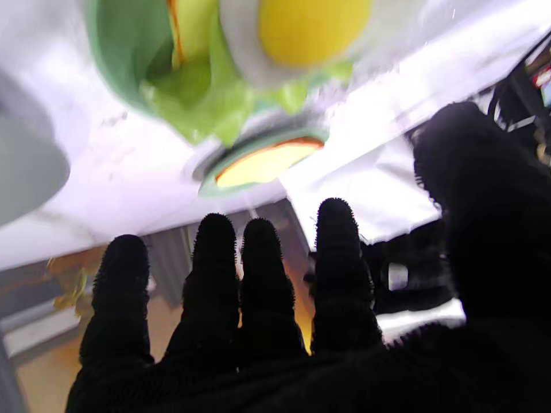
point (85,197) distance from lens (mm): 259
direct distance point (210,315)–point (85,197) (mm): 216
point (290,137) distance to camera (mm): 347
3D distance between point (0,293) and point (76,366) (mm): 148
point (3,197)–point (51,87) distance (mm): 93
